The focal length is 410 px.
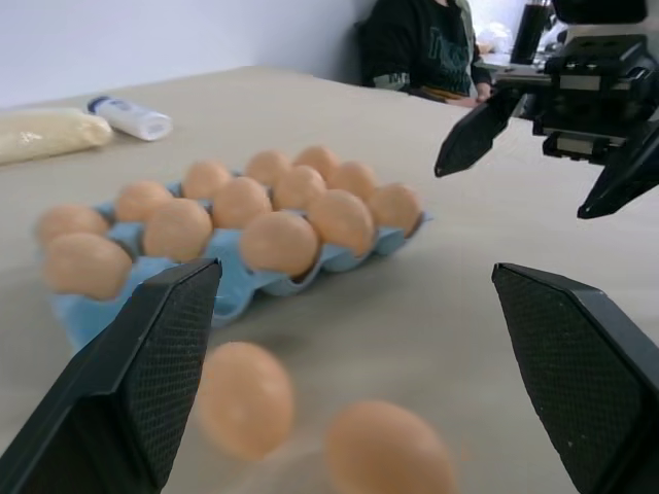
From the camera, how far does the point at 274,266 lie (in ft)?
0.78

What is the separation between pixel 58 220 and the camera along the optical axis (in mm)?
244

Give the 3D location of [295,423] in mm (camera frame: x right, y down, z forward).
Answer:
(-15, 77, 179)

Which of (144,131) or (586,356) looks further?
(144,131)

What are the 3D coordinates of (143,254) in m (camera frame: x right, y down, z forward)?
(-0.107, 0.003, 0.235)

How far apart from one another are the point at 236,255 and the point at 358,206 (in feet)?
0.27

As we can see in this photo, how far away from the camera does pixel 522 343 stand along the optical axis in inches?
3.53

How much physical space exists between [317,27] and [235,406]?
969mm

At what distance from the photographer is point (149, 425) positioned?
64 mm

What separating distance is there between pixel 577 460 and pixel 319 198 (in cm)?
21.8

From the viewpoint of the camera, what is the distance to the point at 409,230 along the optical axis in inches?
11.27

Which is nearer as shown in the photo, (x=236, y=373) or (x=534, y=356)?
(x=534, y=356)

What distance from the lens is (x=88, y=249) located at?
0.697 feet

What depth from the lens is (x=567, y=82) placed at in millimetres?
216

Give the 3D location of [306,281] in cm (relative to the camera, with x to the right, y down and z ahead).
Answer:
(-1.4, 2.0, 25.0)

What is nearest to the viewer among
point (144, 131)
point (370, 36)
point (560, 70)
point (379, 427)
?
point (379, 427)

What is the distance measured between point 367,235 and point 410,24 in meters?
0.95

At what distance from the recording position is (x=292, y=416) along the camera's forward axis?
7.17 inches

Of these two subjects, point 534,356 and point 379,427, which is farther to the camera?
point 379,427

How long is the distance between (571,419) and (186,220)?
0.727ft

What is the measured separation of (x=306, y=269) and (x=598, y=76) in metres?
0.19

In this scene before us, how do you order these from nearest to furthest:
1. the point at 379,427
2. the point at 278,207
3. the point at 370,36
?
the point at 379,427, the point at 278,207, the point at 370,36

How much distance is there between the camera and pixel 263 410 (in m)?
0.16
